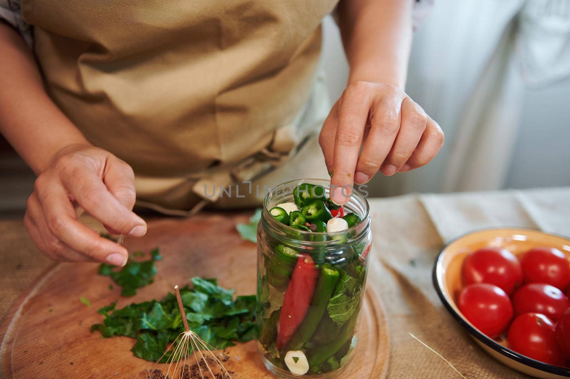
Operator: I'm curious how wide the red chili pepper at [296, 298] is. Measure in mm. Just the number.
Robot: 19
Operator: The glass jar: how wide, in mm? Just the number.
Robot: 79
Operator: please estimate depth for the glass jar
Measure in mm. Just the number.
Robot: 387
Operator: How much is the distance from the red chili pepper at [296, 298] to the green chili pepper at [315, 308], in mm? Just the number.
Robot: 15
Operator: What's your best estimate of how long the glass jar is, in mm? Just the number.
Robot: 148
